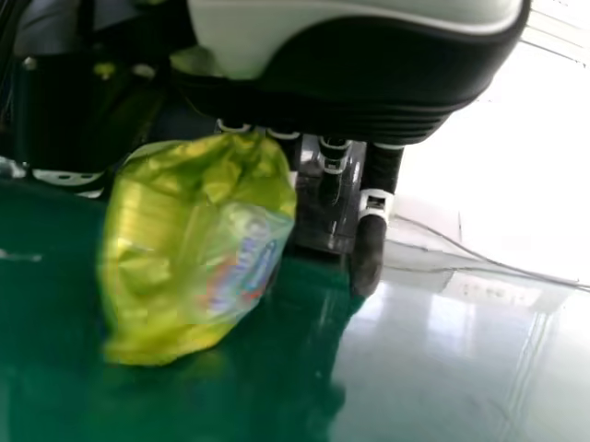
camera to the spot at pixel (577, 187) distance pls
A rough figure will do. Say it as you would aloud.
Twenty-six inches
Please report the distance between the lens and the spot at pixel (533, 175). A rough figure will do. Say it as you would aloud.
Twenty-seven inches
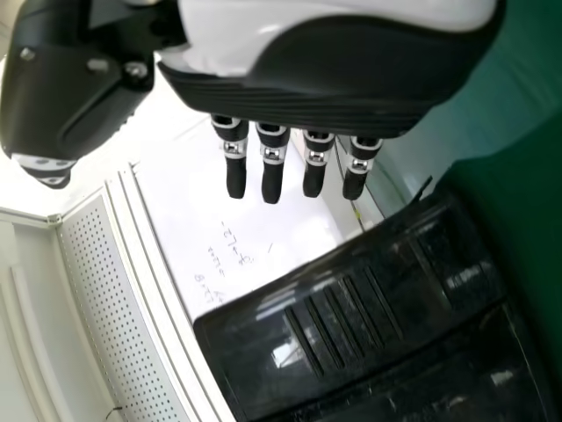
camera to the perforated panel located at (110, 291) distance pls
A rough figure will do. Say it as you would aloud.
Thirty-three inches
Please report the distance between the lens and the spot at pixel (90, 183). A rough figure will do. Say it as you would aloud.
Thirty-four inches
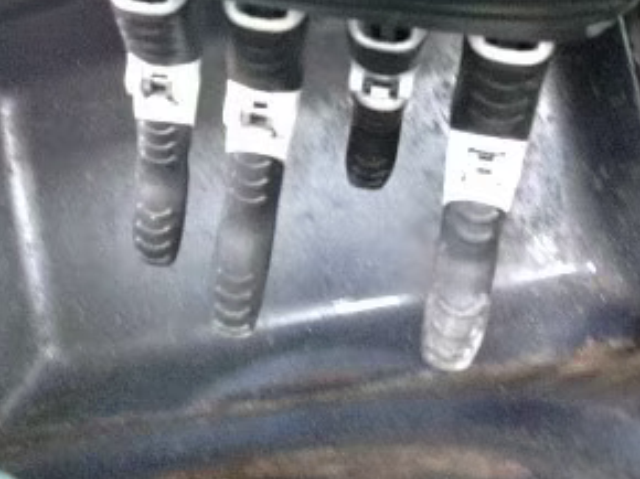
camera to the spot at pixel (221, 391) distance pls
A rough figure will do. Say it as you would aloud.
Fourteen inches
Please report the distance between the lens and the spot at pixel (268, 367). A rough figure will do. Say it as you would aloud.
Fourteen inches
